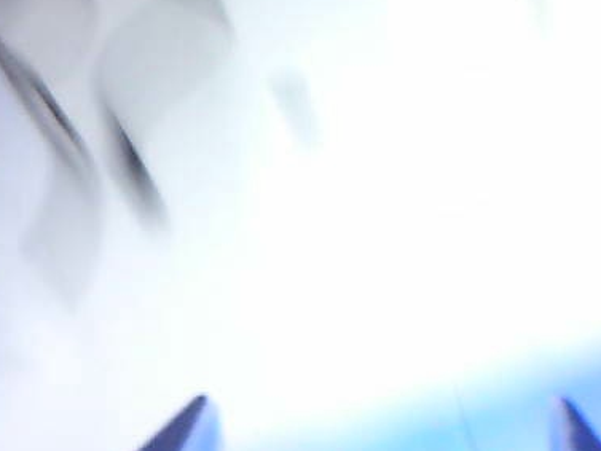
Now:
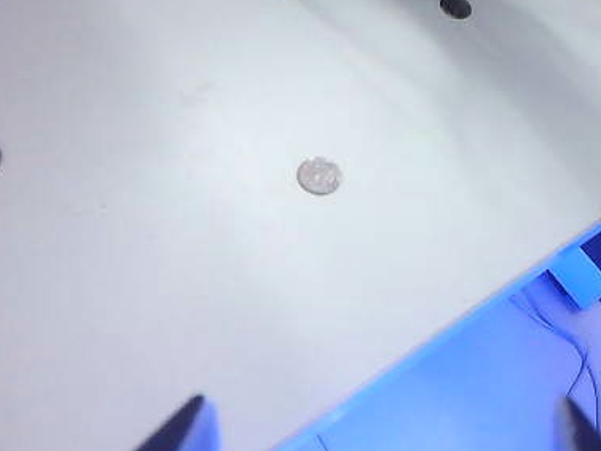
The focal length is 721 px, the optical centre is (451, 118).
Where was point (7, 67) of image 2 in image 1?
[315, 23]
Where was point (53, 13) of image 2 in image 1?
out of view
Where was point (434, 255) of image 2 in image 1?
out of view
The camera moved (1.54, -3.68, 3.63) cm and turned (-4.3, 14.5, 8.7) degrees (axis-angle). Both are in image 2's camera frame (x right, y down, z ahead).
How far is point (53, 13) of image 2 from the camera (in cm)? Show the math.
Same point in image 1: out of view, so can't triangulate
Depth: about 32.9 cm
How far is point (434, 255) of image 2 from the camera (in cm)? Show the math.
Same point in image 1: out of view, so can't triangulate
Depth: about 31.2 cm
